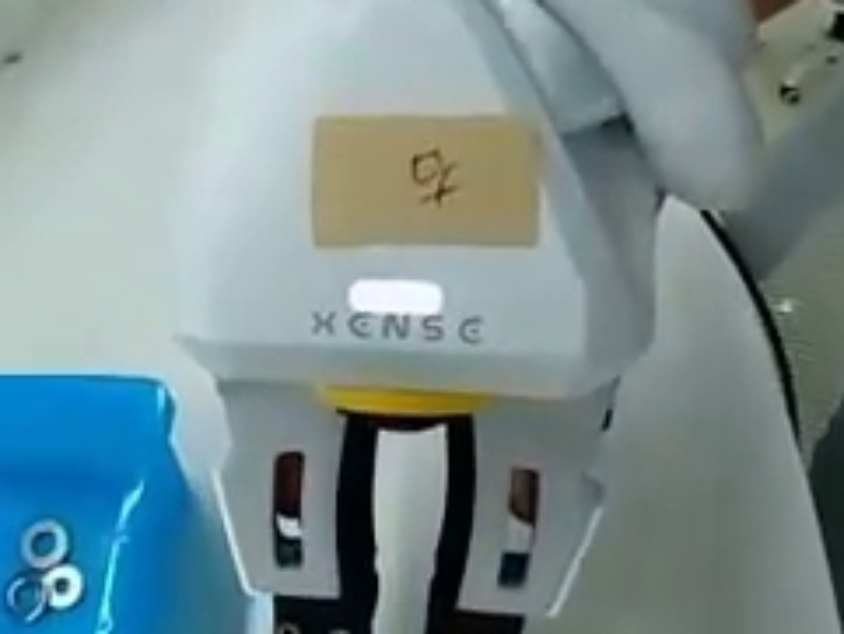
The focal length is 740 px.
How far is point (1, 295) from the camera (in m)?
0.334
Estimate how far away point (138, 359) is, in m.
0.306
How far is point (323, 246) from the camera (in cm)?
8.5
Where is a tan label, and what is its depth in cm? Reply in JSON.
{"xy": [390, 176], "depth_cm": 8.4}
